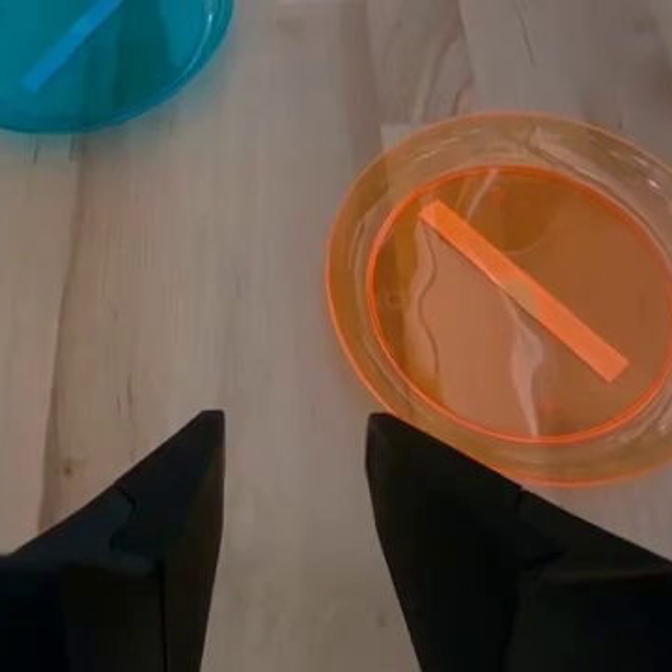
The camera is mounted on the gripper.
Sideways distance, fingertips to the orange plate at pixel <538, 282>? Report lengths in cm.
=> right by 10.4
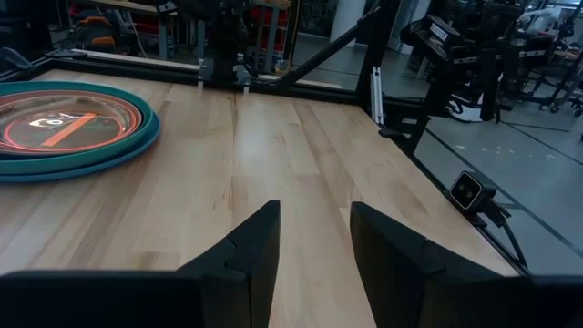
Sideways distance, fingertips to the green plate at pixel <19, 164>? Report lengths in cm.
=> left by 29.2
